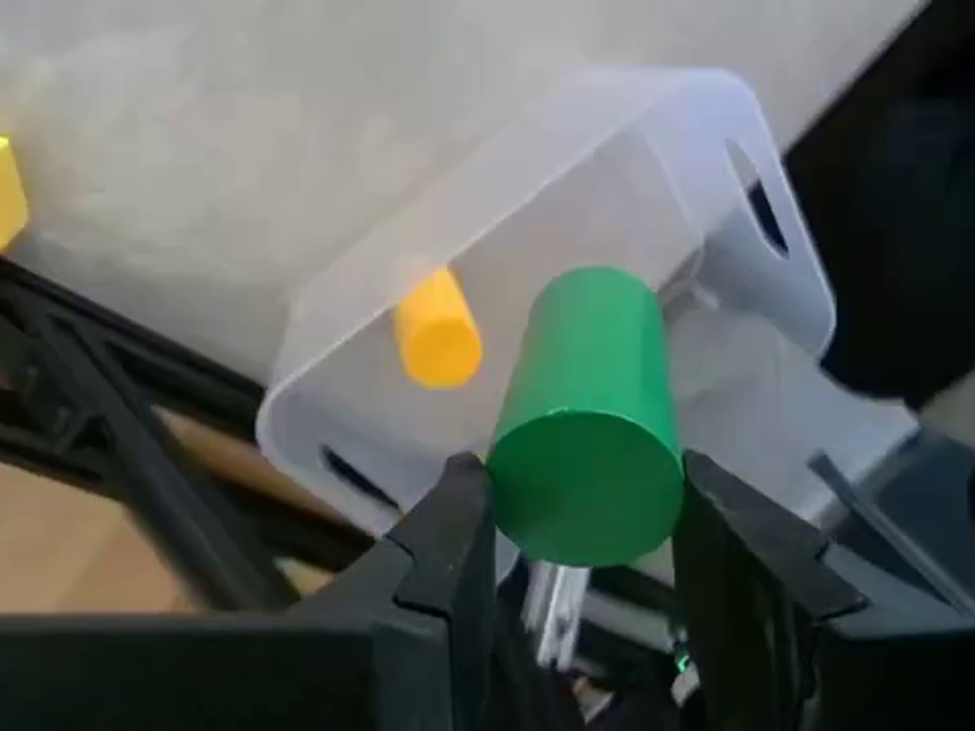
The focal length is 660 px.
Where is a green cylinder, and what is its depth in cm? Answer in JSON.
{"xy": [583, 459], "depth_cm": 9.8}
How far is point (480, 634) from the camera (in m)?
0.08
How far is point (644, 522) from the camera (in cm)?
10.0
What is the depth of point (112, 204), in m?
0.24
